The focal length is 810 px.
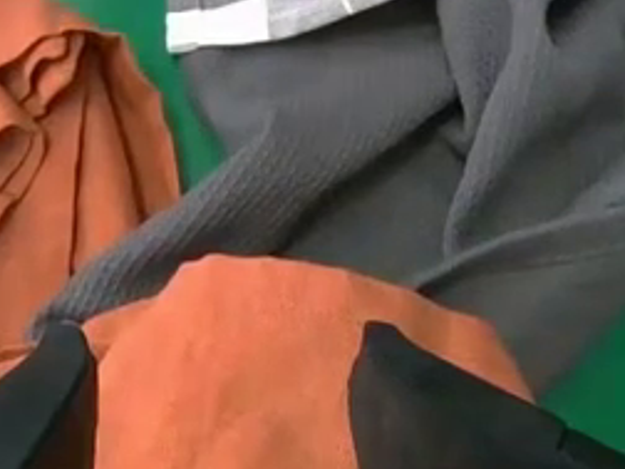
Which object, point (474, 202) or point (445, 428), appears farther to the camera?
point (474, 202)

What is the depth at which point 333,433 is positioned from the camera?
18.9cm

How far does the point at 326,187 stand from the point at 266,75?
0.060m

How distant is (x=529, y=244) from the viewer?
10.42 inches

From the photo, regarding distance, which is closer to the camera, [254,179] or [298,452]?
[298,452]

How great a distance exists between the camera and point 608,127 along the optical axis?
0.302m

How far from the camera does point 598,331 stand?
28.1 centimetres

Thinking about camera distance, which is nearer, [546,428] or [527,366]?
[546,428]

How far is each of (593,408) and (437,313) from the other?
110 millimetres

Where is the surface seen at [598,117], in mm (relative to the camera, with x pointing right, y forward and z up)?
(95, 299, 40)

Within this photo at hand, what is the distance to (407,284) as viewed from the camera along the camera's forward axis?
0.267 m

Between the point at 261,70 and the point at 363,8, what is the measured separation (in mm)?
43

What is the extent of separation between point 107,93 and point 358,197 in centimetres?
10.1

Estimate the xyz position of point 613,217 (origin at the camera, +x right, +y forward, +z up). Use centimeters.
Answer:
(8.9, 26.6, 0.5)

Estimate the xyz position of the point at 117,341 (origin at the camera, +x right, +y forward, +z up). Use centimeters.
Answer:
(-5.0, 20.2, -2.8)

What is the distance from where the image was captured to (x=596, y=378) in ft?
0.942

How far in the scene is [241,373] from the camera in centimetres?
19.0

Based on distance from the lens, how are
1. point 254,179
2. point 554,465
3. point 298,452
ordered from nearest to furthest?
point 554,465, point 298,452, point 254,179

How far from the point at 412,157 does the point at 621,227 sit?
6.9cm

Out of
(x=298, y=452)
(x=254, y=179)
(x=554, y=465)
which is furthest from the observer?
(x=254, y=179)

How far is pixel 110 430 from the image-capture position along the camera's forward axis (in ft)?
0.623

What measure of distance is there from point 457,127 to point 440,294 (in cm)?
6.5

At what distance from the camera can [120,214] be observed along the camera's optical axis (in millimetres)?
284
